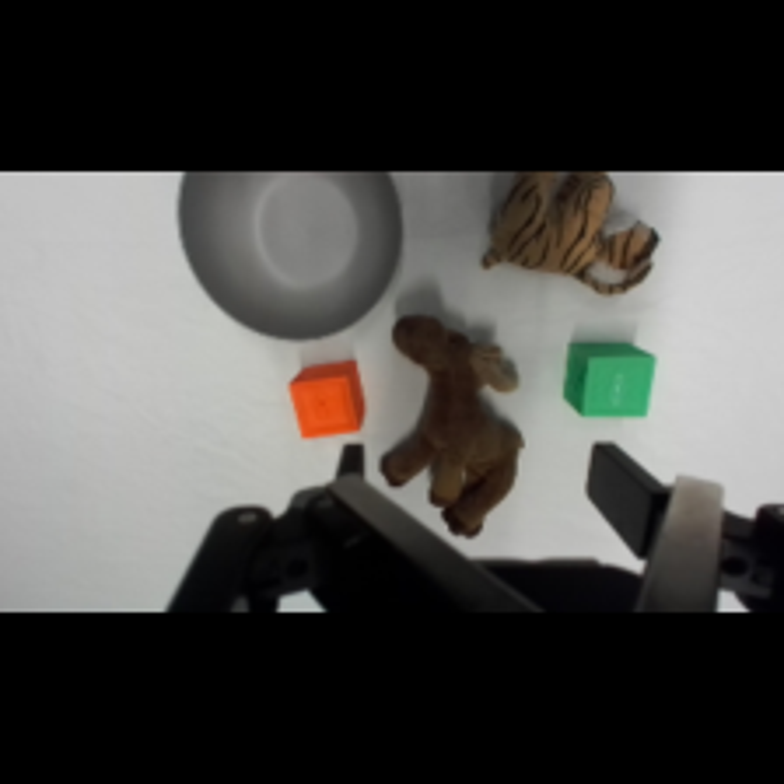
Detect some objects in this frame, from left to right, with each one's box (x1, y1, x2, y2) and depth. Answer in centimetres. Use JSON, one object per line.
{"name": "gray bowl", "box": [178, 172, 402, 340], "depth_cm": 38.8}
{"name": "orange cube", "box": [290, 360, 364, 438], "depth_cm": 38.0}
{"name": "brown plush moose", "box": [382, 318, 525, 539], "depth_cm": 37.9}
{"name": "tiger plush toy", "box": [483, 172, 662, 294], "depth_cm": 31.8}
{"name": "green cube", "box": [564, 343, 658, 416], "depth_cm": 36.2}

